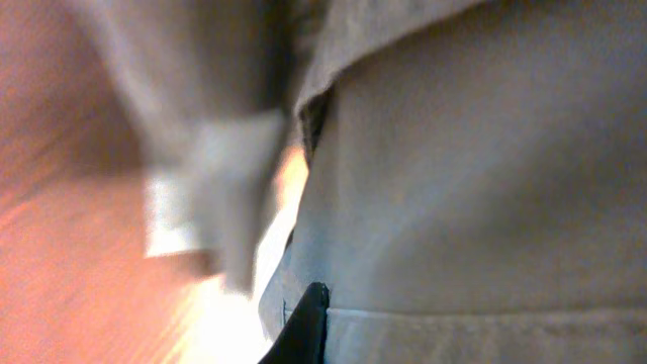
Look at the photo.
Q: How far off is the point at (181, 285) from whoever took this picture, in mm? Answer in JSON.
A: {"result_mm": 305}
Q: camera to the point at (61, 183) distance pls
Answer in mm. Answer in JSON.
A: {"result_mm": 289}
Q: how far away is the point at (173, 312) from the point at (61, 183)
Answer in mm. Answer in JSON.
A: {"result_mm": 153}
